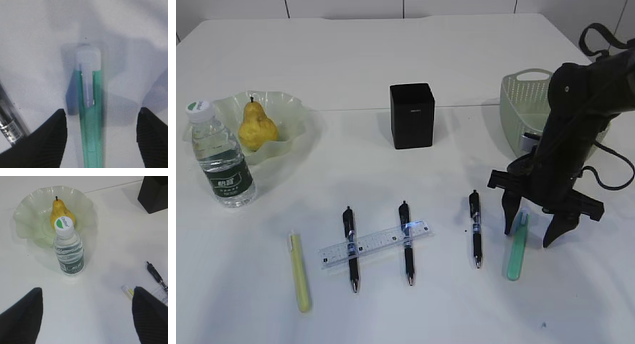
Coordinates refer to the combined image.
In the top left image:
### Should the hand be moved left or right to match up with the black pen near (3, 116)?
left

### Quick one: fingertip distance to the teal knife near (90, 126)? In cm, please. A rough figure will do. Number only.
1

